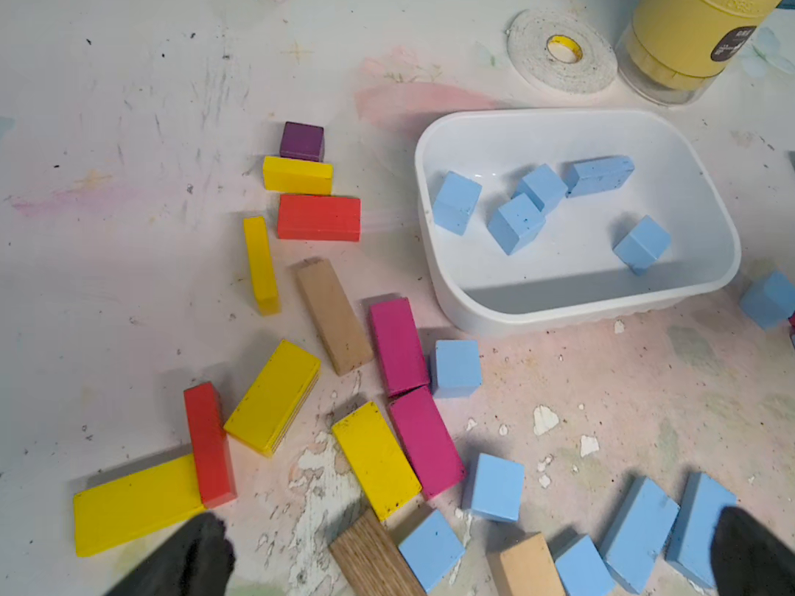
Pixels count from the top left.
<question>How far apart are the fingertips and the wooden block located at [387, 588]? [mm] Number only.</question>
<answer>223</answer>
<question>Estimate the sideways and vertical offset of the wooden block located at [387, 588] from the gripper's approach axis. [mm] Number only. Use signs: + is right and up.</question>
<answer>[-43, -196]</answer>
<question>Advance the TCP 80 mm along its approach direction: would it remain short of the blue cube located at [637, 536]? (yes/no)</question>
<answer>Yes</answer>
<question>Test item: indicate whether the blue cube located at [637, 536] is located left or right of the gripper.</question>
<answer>right</answer>
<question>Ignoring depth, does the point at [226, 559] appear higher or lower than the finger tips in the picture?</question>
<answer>Lower</answer>
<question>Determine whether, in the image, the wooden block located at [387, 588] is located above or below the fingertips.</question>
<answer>Below</answer>
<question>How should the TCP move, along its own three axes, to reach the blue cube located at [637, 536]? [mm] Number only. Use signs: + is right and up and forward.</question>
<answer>[109, -214, 137]</answer>
